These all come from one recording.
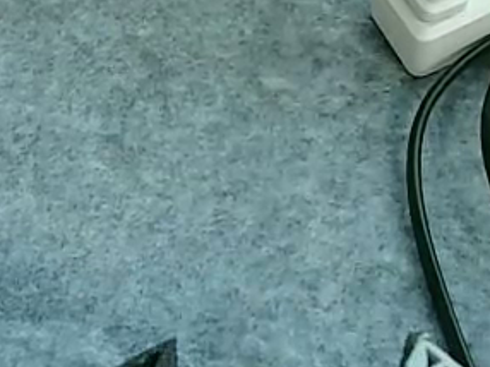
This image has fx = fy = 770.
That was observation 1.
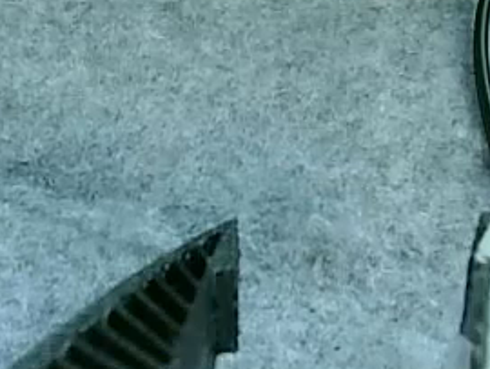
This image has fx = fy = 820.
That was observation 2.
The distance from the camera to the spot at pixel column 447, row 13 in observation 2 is 21.5 centimeters.
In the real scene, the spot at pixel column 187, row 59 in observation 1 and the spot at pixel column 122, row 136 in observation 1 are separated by 3.4 centimeters, point to point.
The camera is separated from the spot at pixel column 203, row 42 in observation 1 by 24.3 centimeters.
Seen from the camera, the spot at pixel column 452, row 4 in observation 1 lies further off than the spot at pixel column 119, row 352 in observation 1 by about 2.8 centimeters.
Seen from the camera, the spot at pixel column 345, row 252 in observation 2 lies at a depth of 18.8 centimeters.
